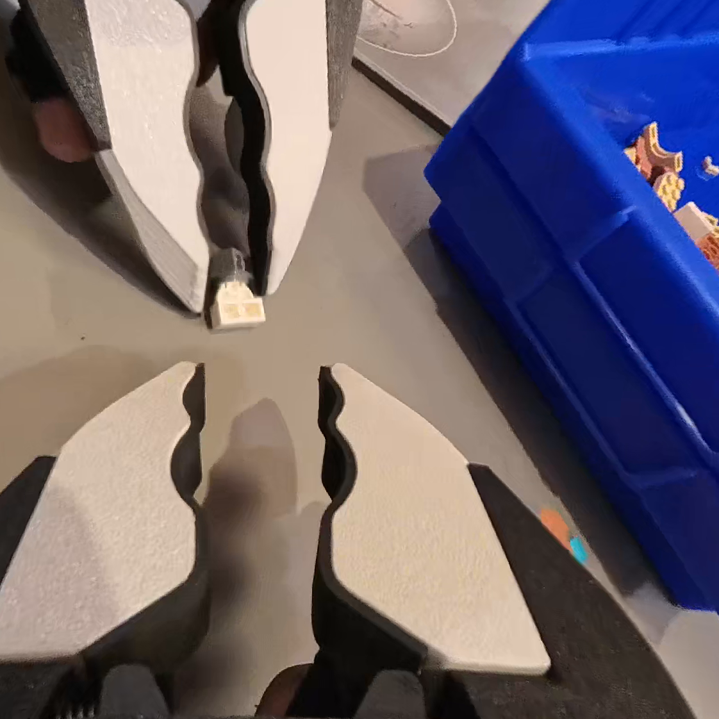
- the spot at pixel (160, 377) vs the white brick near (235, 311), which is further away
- The white brick near (235, 311)
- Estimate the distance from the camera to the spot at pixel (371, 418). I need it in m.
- Approximately 0.108 m
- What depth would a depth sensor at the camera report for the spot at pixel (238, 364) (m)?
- Approximately 0.173 m
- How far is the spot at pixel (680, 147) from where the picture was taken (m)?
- Approximately 0.329 m
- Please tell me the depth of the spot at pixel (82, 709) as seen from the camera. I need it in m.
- Approximately 0.056 m
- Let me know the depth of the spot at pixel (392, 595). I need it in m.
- Approximately 0.070 m
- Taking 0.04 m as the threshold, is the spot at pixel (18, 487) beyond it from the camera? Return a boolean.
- True
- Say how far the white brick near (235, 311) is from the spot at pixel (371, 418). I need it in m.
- Approximately 0.081 m
